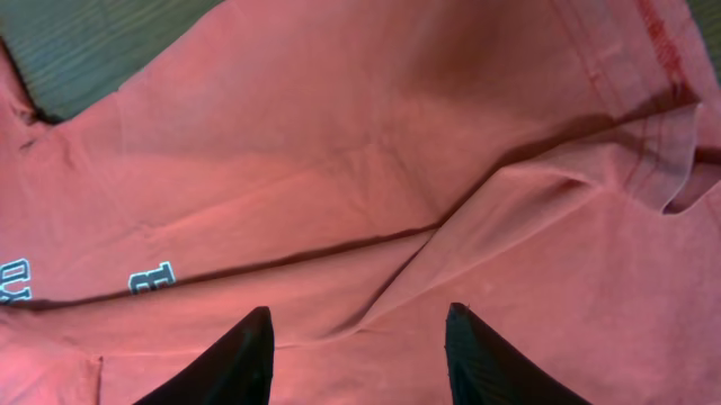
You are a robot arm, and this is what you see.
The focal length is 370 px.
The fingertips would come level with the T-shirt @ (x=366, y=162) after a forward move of 5.6 in.
